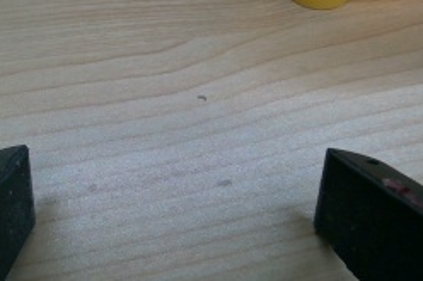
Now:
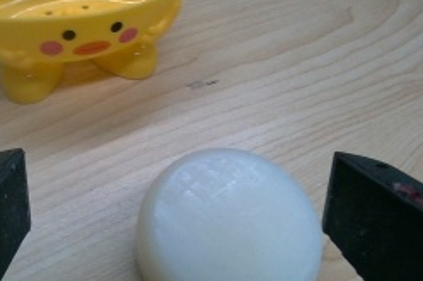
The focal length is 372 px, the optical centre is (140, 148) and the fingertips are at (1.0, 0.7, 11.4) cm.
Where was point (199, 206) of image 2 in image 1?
out of view
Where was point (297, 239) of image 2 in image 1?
out of view
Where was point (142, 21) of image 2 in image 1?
out of view
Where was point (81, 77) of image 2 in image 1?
out of view
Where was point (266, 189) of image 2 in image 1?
out of view
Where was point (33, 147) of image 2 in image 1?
[323, 67]
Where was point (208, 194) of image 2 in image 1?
out of view
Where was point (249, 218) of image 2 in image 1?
out of view
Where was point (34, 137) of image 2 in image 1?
[330, 53]
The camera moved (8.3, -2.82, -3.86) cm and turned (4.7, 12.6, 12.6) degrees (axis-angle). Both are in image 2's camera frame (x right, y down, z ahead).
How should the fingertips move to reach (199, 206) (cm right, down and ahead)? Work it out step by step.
Same point in image 1: out of view, so can't triangulate
Depth ≈ 13.1 cm
Right of the camera = (x - centre x) · depth / focal length = (199 - 140) · 13.1 / 372 = 2.1 cm
Down from the camera = (y - centre y) · depth / focal length = (206 - 148) · 13.1 / 372 = 2.0 cm
From the fingertips = (right, down, depth) - fingertips = (2.1, 2.0, 13.1) - (1.0, 0.7, 11.4) = (1.1, 1.3, 1.7) cm
Between the fingers? maybe
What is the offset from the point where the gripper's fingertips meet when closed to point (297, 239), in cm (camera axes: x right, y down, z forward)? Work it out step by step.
Same point in image 1: out of view, so can't triangulate
Depth ≈ 12.7 cm
Right of the camera = (x - centre x) · depth / focal length = (297 - 140) · 12.7 / 372 = 5.4 cm
Down from the camera = (y - centre y) · depth / focal length = (239 - 148) · 12.7 / 372 = 3.1 cm
From the fingertips = (right, down, depth) - fingertips = (5.4, 3.1, 12.7) - (1.0, 0.7, 11.4) = (4.4, 2.4, 1.3) cm
Between the fingers? no
